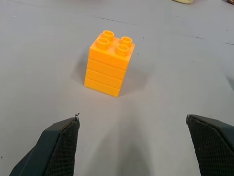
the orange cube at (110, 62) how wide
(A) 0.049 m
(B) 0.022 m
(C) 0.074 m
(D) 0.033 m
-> (D) 0.033 m
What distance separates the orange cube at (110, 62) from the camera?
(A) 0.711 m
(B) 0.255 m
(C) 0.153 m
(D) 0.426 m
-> (C) 0.153 m
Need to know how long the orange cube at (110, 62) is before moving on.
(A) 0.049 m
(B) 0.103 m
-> (A) 0.049 m
